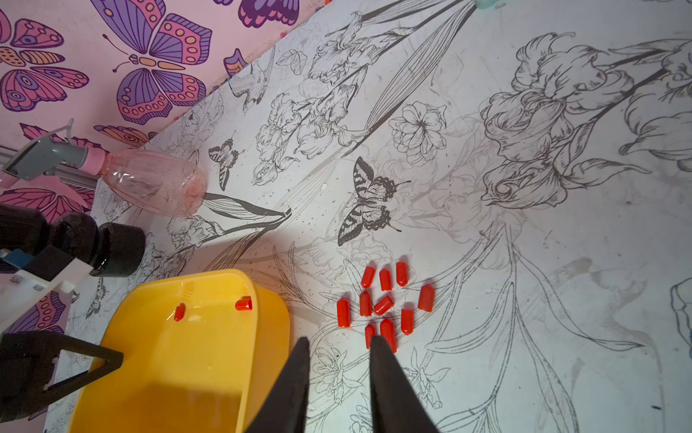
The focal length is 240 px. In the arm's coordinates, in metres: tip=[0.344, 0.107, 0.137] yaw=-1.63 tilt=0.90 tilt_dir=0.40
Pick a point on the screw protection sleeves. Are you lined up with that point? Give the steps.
Screw protection sleeves: at (384, 303)
Where the gripper would land if lowered vertically: (415, 324)
Offset right in the image ≈ -0.024 m
Offset up in the image ≈ 0.015 m
Image right, in the arm's axes = (cos(yaw), sin(yaw)) = (cos(-1.63), sin(-1.63)) = (-0.059, -0.998)
Image up, in the arm's axes = (-sin(yaw), cos(yaw)) = (0.998, -0.059)
Move = offset right · image right + offset up · image up = -0.024 · (-0.059, -0.998) + 0.015 · (0.998, -0.059) = (0.016, 0.023) m
Goal = tip + move = (0.344, 0.107) + (0.016, 0.023) = (0.360, 0.130) m
Length of the move = √(0.016² + 0.023²) = 0.028 m
Lined up (within 0.02 m)? 0.028 ≥ 0.02, so no
